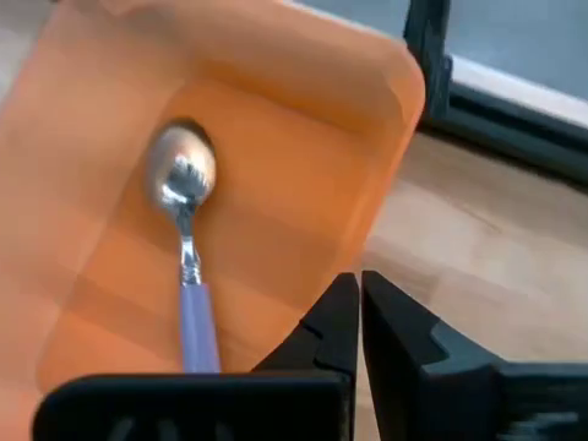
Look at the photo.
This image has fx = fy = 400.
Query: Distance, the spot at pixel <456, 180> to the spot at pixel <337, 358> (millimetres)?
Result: approx. 145 mm
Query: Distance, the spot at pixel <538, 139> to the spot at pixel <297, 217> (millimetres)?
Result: approx. 118 mm
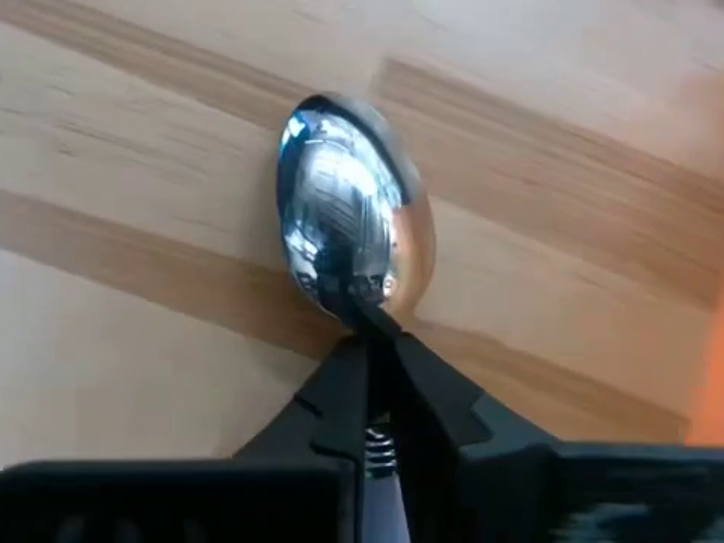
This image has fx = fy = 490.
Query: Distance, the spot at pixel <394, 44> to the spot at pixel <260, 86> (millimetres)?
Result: approx. 29 mm
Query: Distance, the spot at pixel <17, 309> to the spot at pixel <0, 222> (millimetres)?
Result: approx. 17 mm
